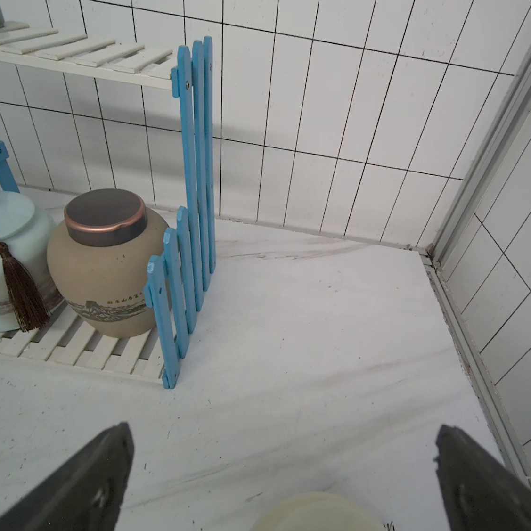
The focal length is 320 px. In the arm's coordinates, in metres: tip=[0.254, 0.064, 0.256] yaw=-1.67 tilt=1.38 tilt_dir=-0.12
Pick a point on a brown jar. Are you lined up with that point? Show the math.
Brown jar: pixel (108, 235)
Where the gripper would land, going straight down: below the picture
Error right in the picture ≈ -0.156 m
Error up in the picture ≈ 0.203 m
Picture right, in the arm's axes = (cos(yaw), sin(yaw)) = (cos(-1.67), sin(-1.67)) = (-0.099, -0.995)
Picture up, in the arm's axes = (-sin(yaw), cos(yaw)) = (0.995, -0.099)
Move = error right × picture right + error up × picture up = -0.156 × (-0.099, -0.995) + 0.203 × (0.995, -0.099) = (0.217, 0.135) m
Target = tip + move = (0.254, 0.064) + (0.217, 0.135) = (0.471, 0.199) m
Distance to move = √(0.217² + 0.135²) = 0.256 m
Lined up (within 0.02 m)? 0.256 ≥ 0.02, so no
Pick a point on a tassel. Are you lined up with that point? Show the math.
Tassel: pixel (27, 300)
Where the gripper would land, going straight down: below the picture
Error right in the picture ≈ -0.249 m
Error up in the picture ≈ 0.191 m
Picture right, in the arm's axes = (cos(yaw), sin(yaw)) = (cos(-1.67), sin(-1.67)) = (-0.099, -0.995)
Picture up, in the arm's axes = (-sin(yaw), cos(yaw)) = (0.995, -0.099)
Move = error right × picture right + error up × picture up = -0.249 × (-0.099, -0.995) + 0.191 × (0.995, -0.099) = (0.215, 0.229) m
Target = tip + move = (0.254, 0.064) + (0.215, 0.229) = (0.469, 0.293) m
Distance to move = √(0.215² + 0.229²) = 0.314 m
Lined up (within 0.02 m)? 0.314 ≥ 0.02, so no
